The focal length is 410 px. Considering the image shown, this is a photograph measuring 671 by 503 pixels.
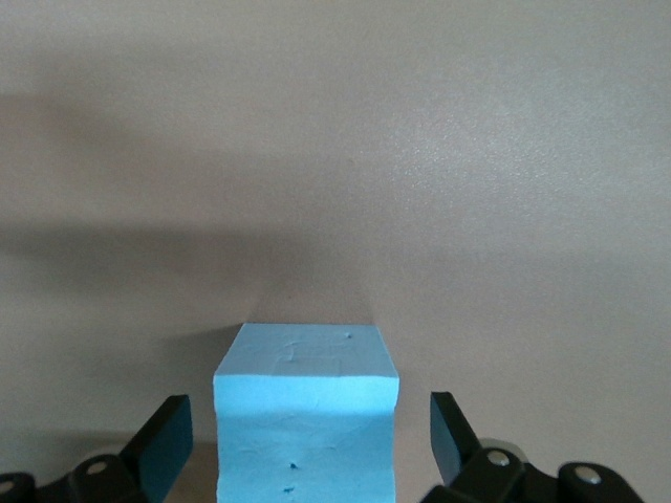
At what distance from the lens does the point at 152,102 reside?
172 millimetres

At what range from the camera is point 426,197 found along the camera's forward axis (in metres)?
0.182

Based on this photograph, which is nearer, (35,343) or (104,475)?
(104,475)

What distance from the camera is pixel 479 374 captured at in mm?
193

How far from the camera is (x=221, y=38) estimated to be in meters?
0.170

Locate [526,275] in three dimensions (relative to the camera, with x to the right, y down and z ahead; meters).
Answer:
(0.088, 0.010, 0.188)

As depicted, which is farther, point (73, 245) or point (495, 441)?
point (73, 245)

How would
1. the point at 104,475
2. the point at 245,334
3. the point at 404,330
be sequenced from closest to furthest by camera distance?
the point at 104,475 → the point at 245,334 → the point at 404,330

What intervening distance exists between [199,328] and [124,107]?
3.99 inches

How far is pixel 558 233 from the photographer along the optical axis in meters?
0.186

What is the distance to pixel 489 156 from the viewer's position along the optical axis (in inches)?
7.12

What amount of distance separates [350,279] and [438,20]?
11.9cm

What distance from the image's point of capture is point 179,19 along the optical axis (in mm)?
169

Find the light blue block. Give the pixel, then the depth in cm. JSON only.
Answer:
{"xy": [307, 419], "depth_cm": 12.6}

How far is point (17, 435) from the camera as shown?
0.612ft

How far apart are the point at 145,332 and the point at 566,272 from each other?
19.6 centimetres

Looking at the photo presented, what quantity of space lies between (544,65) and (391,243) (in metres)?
0.103

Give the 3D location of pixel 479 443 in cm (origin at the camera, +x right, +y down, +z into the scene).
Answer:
(4.1, 5.5, 11.6)
